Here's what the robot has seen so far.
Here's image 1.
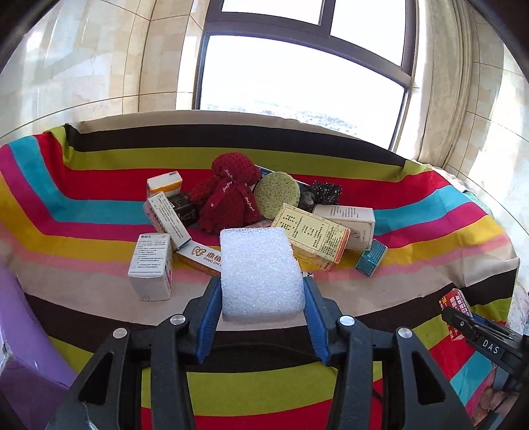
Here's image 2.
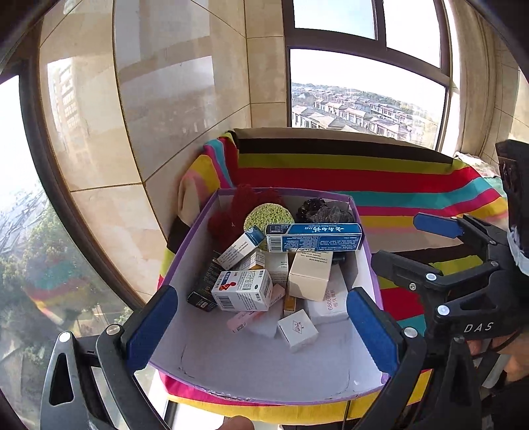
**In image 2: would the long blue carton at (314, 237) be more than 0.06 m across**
no

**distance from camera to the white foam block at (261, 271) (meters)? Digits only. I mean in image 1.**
0.119

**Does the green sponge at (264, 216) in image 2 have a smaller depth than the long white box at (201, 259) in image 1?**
no

